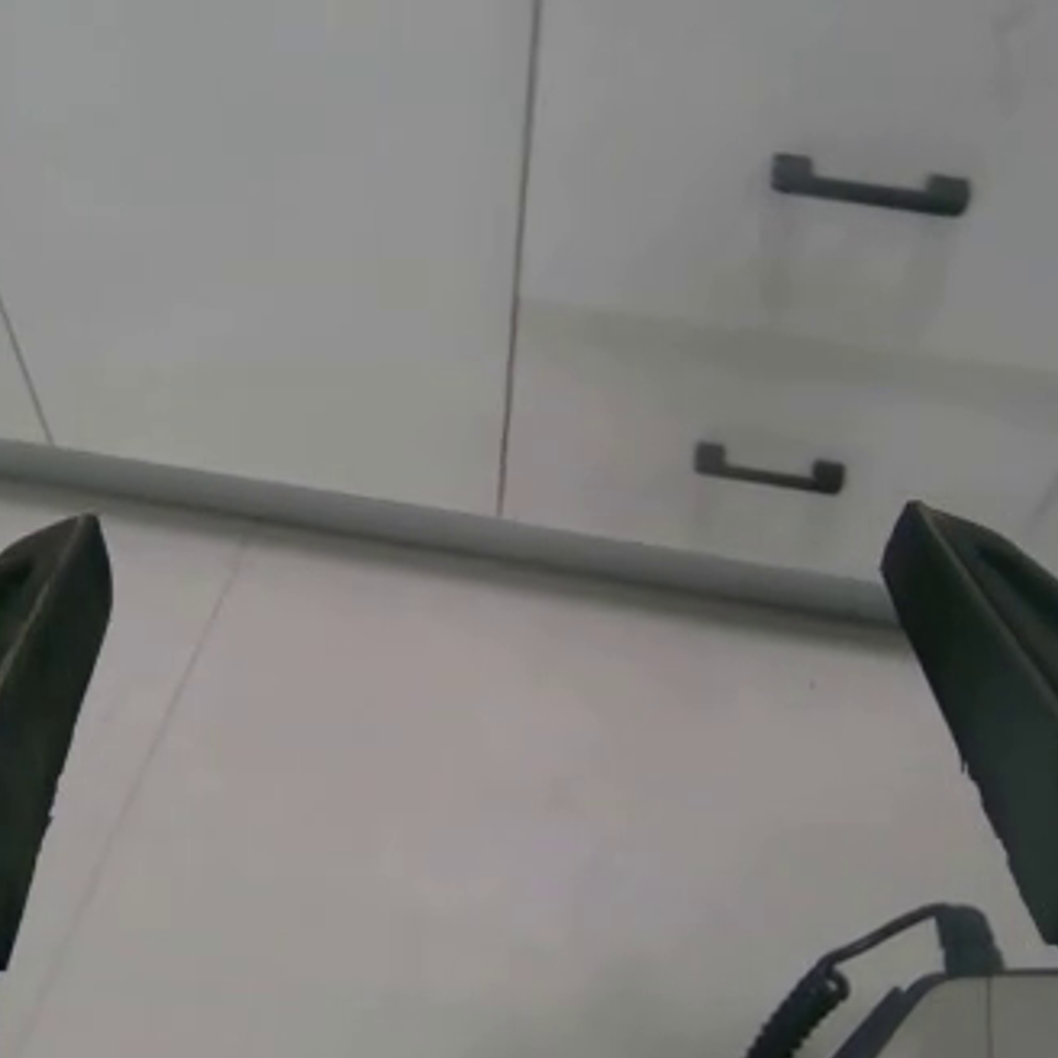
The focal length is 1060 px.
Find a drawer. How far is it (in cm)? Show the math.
Location: (956, 437)
Endpoints: (511, 414), (1051, 487)
Span in the image = sqrt((1051 - 511)**2 + (487 - 414)**2) = 545 px
Real span ~ 36.2 cm
Depth = focal length * real span / span in the image = 1060 * 36.2 / 545 = 70.4 cm
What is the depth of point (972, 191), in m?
0.555
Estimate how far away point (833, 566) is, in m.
0.786
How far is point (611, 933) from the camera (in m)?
0.717
